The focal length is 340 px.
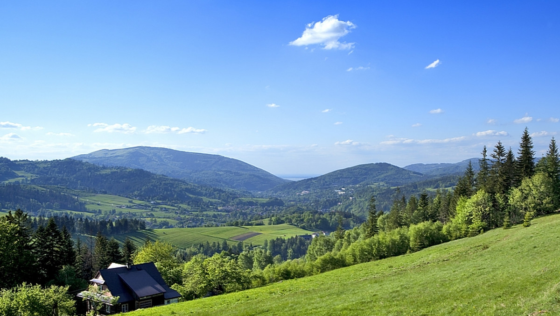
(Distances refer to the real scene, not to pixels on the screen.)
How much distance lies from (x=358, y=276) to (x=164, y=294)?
105ft

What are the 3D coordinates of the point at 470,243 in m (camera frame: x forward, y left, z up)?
(54.81, -30.48, -13.65)

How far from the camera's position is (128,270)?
192ft

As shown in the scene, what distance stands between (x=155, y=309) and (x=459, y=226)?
209 ft

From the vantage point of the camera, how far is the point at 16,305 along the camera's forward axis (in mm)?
33219

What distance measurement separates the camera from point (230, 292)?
180ft

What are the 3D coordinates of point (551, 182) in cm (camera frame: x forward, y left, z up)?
(6962, -5535, -489)

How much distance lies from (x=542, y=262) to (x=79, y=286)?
70.6m

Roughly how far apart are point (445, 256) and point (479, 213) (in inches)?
1267

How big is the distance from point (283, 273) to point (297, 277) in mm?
3160

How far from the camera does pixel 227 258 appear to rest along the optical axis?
62000 millimetres

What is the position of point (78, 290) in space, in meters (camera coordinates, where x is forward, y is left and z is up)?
(63.41, 37.34, -24.45)

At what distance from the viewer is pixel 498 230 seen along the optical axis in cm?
6369

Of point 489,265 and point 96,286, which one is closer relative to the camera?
point 489,265

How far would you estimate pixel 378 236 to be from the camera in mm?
77688

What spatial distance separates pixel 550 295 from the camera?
18875 millimetres

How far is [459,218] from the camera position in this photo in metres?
76.4

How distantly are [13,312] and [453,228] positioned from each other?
250 feet

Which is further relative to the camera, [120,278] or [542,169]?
[542,169]

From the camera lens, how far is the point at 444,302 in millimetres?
22812

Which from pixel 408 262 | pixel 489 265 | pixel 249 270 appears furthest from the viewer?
pixel 249 270

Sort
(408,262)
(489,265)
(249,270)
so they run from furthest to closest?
(249,270)
(408,262)
(489,265)

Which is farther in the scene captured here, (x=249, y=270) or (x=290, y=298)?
(x=249, y=270)
